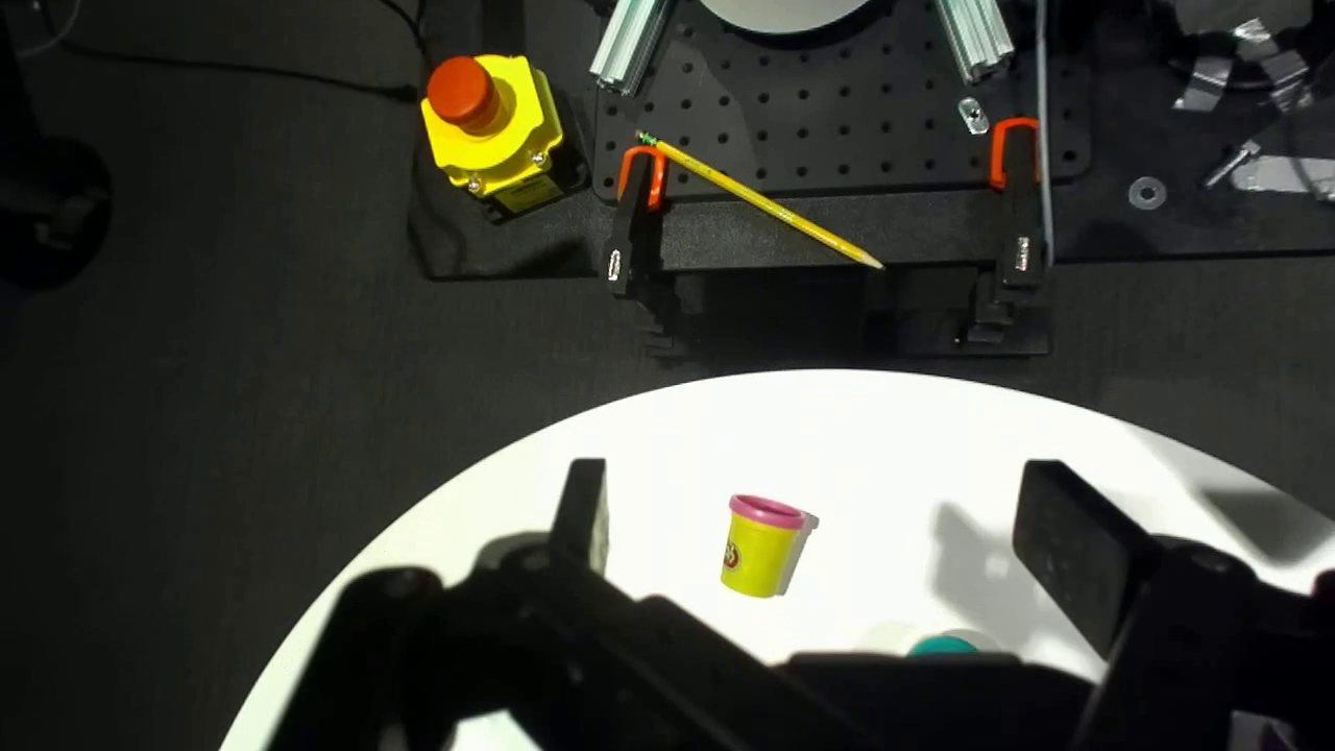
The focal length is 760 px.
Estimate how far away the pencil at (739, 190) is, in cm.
49.4
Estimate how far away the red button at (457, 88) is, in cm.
46.2
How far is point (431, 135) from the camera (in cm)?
48.9
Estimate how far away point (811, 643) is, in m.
0.500
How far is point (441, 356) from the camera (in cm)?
143.5
